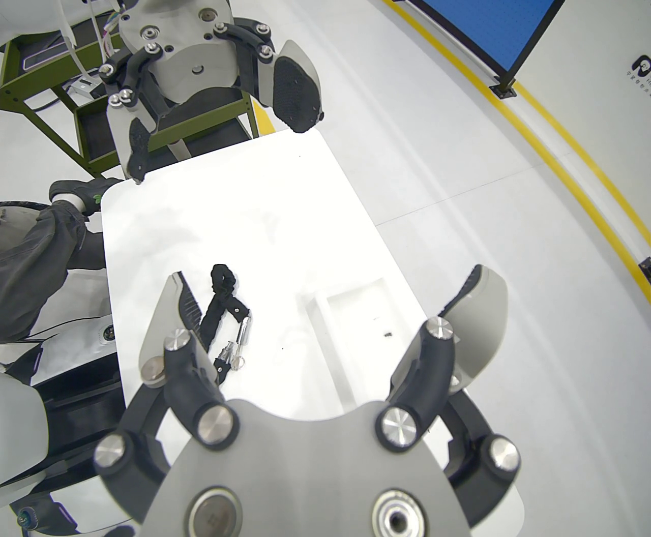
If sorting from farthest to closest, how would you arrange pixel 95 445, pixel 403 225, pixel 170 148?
1. pixel 403 225
2. pixel 170 148
3. pixel 95 445

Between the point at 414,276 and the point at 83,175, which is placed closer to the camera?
the point at 414,276

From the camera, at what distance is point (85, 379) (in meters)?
0.717

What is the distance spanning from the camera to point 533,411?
943mm

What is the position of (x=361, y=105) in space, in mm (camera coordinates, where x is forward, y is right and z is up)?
(1546, 307, 1023)

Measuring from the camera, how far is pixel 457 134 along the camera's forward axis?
1473 mm

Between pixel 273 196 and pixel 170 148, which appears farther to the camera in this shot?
pixel 170 148

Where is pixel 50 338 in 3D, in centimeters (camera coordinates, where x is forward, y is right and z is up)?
(72.8, -84.8, -25.0)

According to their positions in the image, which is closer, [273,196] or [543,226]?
[273,196]

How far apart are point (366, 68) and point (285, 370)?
81.82 inches

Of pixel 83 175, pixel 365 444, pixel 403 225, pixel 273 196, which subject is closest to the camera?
pixel 365 444

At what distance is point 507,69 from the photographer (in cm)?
158.2

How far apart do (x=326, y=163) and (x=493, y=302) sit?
601 mm

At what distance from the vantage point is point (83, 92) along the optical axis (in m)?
1.545

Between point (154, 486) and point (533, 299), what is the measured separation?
1540 millimetres

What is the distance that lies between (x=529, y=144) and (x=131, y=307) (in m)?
2.210

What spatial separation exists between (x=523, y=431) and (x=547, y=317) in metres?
0.536

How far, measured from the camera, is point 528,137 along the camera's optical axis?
1493mm

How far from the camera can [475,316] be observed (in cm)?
8.0

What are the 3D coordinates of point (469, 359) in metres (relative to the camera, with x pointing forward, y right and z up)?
(0.080, 0.053, -0.034)

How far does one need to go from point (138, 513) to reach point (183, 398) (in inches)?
1.05

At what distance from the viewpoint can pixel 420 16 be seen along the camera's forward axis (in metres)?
1.992

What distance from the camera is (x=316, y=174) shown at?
60.9 cm
